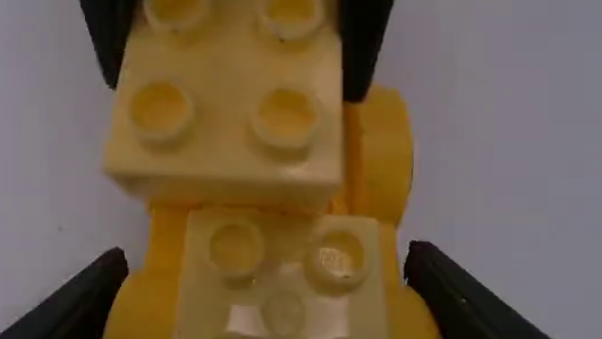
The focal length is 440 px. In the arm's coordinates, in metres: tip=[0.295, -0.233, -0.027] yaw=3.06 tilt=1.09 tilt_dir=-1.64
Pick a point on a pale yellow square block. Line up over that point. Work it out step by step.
Pale yellow square block: at (226, 137)
Where the gripper would land: (269, 270)
Error right in the picture ≈ -0.006 m
Error up in the picture ≈ 0.007 m
Picture right, in the arm's axes = (cos(yaw), sin(yaw)) = (cos(3.06), sin(3.06)) = (-0.997, 0.082)
Picture up, in the arm's axes = (-sin(yaw), cos(yaw)) = (-0.082, -0.997)
Move = error right * picture right + error up * picture up = -0.006 * (-0.997, 0.082) + 0.007 * (-0.082, -0.997) = (0.005, -0.007) m
Target = tip + move = (0.295, -0.233) + (0.005, -0.007) = (0.300, -0.240) m
Distance to move = sqrt(0.005^2 + (-0.007)^2) = 0.009 m
Already lined up (within 0.02 m)? 0.009 < 0.02, so yes
